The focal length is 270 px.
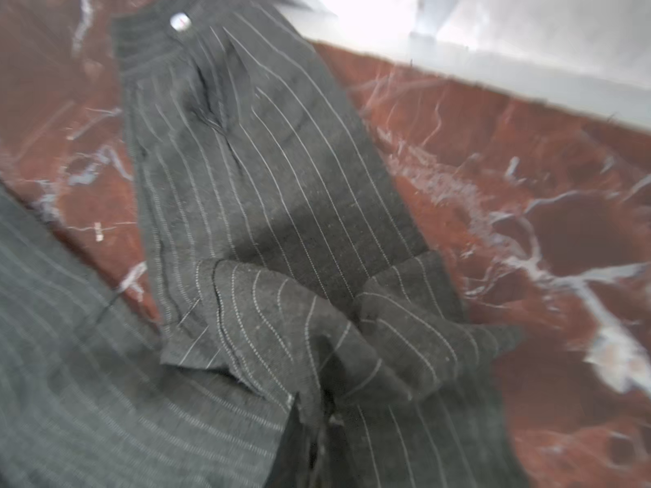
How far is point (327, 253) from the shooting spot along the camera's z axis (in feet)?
0.47

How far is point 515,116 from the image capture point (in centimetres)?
14.8

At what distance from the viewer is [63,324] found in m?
0.16

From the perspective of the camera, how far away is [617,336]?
0.416 feet

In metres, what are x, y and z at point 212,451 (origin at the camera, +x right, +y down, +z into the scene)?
(-0.054, 0.092, 0.126)

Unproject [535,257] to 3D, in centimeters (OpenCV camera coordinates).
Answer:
(9.9, 0.6, 13.6)

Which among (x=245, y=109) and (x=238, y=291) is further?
(x=245, y=109)

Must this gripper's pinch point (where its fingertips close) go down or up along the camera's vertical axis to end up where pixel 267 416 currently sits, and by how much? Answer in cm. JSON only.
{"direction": "down", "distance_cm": 2.6}

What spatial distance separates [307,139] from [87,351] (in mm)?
168

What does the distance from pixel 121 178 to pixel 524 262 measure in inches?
9.19

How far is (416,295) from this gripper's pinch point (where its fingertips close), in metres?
0.07

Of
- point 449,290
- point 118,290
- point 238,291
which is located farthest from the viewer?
point 118,290

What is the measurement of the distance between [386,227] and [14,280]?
0.780ft

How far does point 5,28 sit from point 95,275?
0.22m

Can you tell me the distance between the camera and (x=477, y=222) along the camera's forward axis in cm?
14.1

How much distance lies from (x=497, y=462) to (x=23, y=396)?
24.8cm

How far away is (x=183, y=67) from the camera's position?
0.556ft

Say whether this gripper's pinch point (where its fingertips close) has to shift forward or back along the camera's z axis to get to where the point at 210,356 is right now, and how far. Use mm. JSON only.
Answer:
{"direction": "forward", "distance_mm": 43}

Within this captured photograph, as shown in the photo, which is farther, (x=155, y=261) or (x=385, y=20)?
(x=385, y=20)

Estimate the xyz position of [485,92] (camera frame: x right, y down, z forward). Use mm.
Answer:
(85, -76, 152)

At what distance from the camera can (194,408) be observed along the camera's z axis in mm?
131

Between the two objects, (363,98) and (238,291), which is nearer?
(238,291)

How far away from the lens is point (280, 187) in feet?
0.49

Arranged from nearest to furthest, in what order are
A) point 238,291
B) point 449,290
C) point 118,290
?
point 238,291 < point 449,290 < point 118,290

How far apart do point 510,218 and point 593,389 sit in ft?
0.25

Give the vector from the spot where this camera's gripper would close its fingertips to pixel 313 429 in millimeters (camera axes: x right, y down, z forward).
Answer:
(3, -5, -21)

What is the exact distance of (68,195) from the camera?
0.17 m
